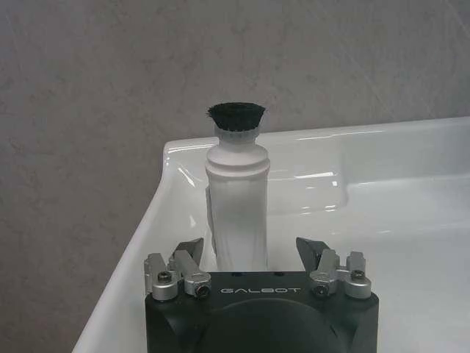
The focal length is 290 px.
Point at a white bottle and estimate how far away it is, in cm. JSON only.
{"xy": [237, 165], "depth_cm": 16.1}
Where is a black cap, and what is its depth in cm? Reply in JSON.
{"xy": [233, 115], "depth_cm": 15.9}
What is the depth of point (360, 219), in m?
0.316
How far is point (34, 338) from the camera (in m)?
0.581
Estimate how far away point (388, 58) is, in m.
0.331
